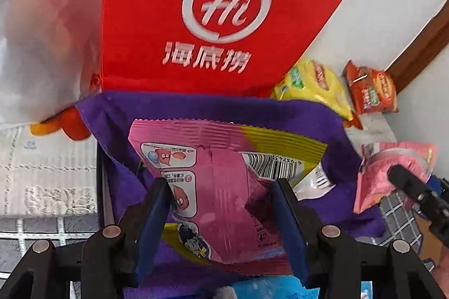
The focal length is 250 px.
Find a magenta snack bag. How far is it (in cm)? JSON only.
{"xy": [216, 190], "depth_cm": 10.5}
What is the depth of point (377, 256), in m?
0.062
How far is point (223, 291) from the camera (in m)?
0.173
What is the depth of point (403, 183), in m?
0.166
